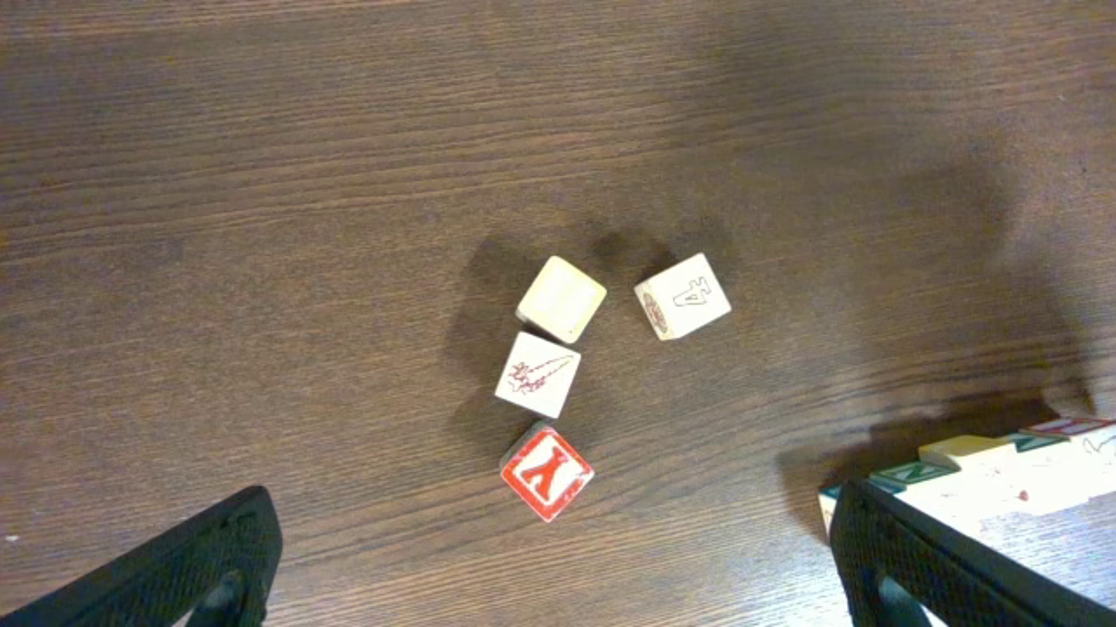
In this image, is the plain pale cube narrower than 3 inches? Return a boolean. true
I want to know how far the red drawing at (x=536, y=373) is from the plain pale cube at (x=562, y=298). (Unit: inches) 1.4 inches
